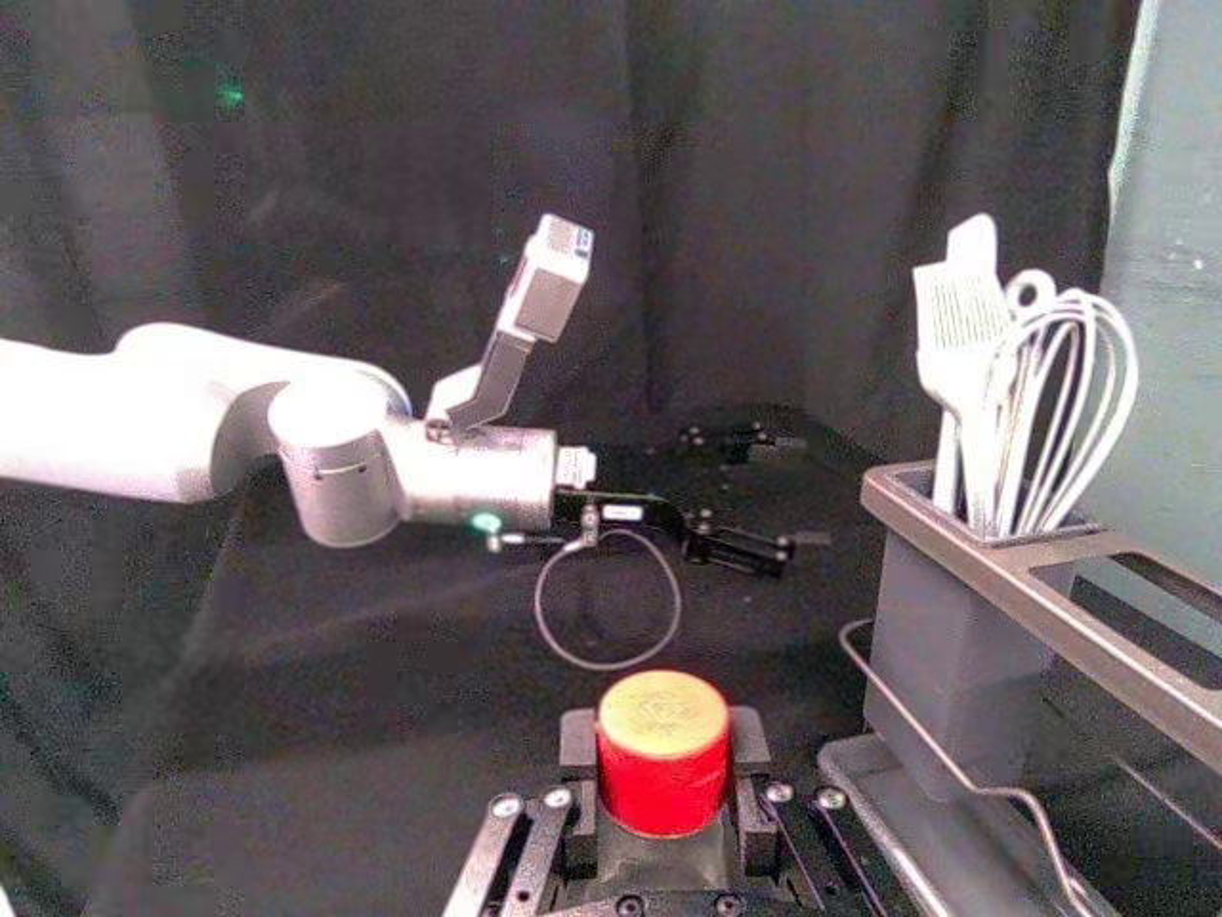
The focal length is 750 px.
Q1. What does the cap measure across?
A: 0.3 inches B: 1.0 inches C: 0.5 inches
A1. B

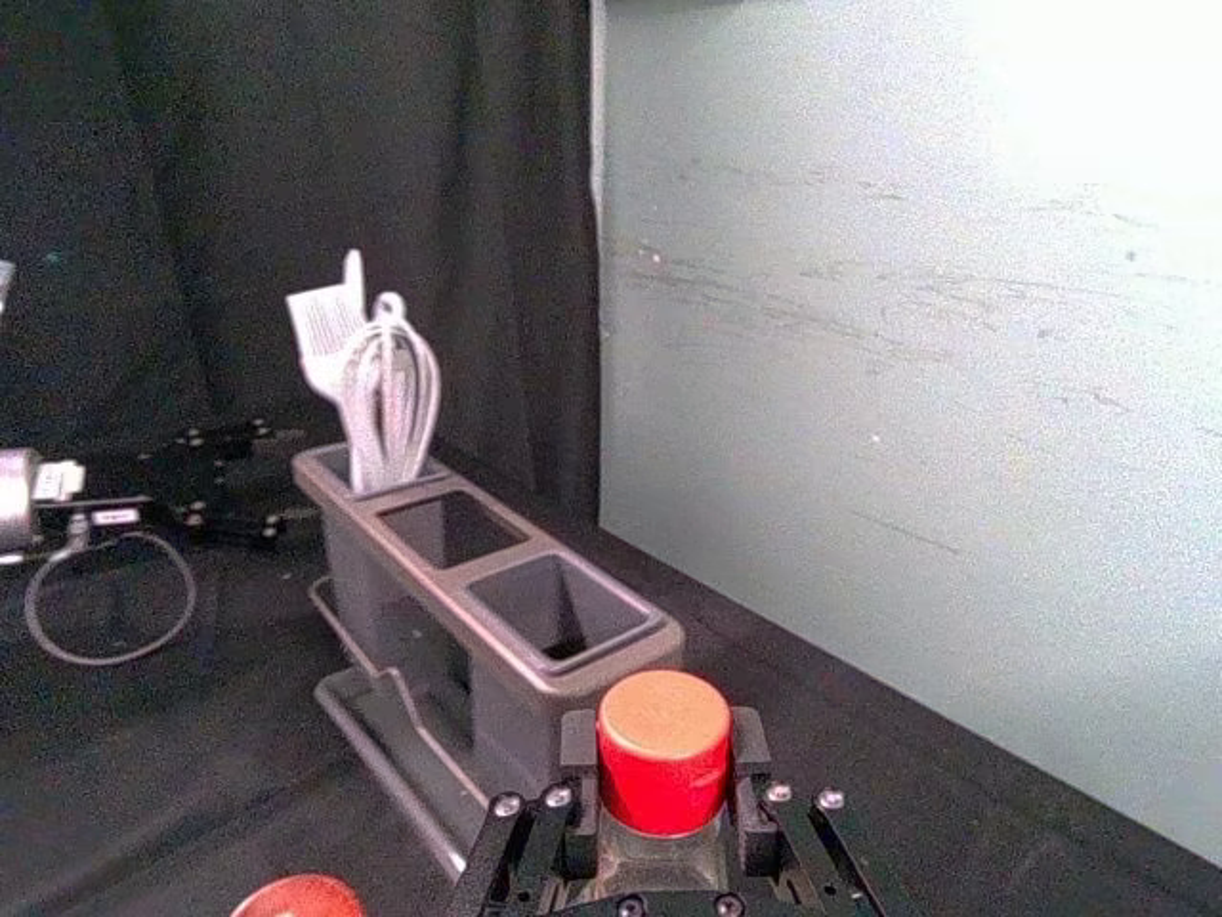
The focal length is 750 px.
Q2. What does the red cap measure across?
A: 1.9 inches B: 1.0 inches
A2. B

